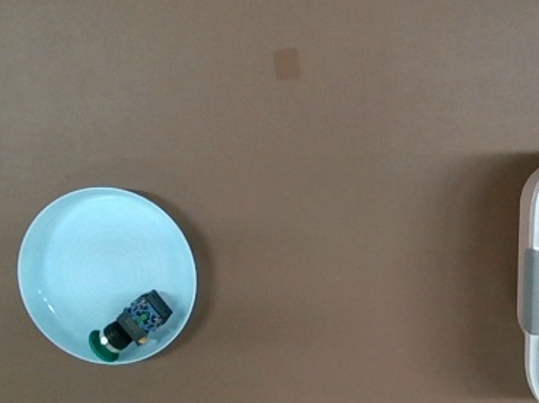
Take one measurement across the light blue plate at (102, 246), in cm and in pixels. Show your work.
Actual size ≈ 18.6 cm
Edge pixels: (18, 276), (195, 276)
Size in pixels = 195 - 18 = 177 px
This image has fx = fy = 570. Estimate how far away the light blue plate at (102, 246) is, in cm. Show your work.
Depth = focal length × actual size / size in pixels = 570 × 18.6 / 177 = 59.9 cm
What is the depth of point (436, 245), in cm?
57.3
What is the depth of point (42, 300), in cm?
59.1
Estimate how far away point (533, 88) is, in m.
0.549
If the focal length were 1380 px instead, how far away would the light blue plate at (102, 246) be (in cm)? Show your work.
Depth = focal length × actual size / size in pixels = 1380 × 18.6 / 177 = 145.0 cm
